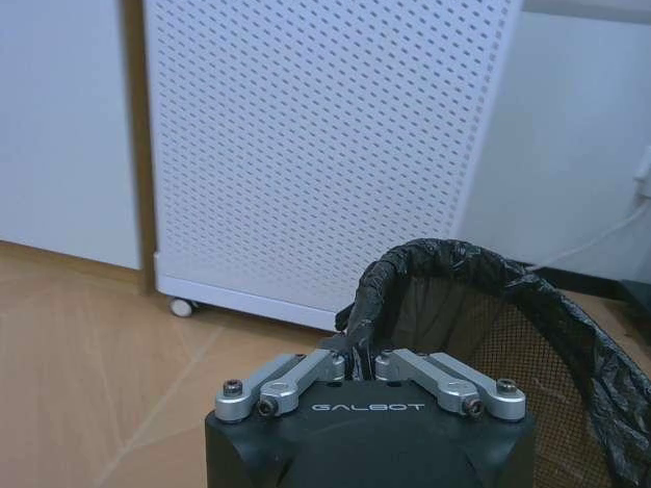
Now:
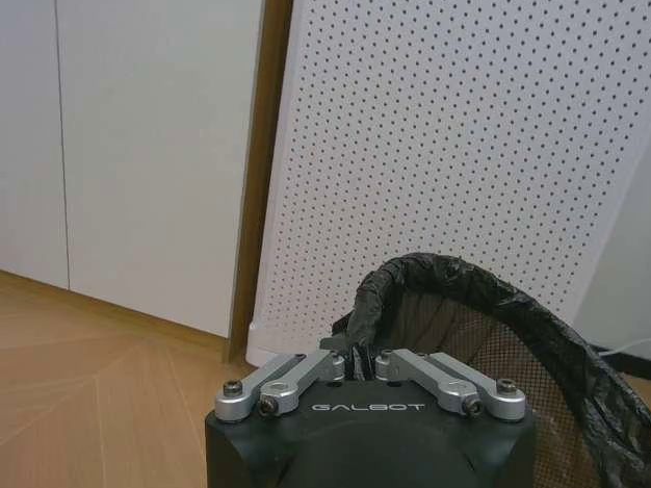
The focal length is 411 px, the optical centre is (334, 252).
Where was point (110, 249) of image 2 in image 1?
[7, 188]
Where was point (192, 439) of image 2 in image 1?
[97, 362]
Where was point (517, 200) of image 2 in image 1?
[383, 99]
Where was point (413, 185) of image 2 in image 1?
[282, 93]
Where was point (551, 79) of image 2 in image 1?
out of view
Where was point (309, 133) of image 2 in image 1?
[173, 45]
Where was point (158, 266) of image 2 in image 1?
[58, 202]
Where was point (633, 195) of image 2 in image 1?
[549, 106]
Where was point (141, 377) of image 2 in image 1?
[54, 312]
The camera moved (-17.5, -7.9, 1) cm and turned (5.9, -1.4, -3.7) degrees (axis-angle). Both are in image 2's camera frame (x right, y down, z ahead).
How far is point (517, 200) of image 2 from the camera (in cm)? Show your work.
Same point in image 1: (383, 99)
Lens distortion: small
Corrected for the turn = (383, 99) rotated by (-5.9, 1.4, 3.7) degrees = (400, 149)
Disparity in x = 400 − 517 = -117 px
Pixels from centre = 400 − 334 = 66 px
Depth = (focal length × move right − pixels from centre × move ahead) / disparity = (411 × (-17.5) − 66 × 1) / (-117) = (-7192.5 − 66) / (-117) = -7258.5 / (-117) = 62.0 cm
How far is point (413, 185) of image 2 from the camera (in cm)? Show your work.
Same point in image 1: (282, 93)
Lens distortion: small
Corrected for the turn = (282, 93) rotated by (-5.9, 1.4, 3.7) degrees = (302, 138)
Disparity in x = 302 − 413 = -111 px
Pixels from centre = 302 − 334 = -32 px
Depth = (focal length × move right − pixels from centre × move ahead) / disparity = (411 × (-17.5) − (-32) × 1) / (-111) = (-7192.5 − (-32)) / (-111) = -7160.5 / (-111) = 64.5 cm
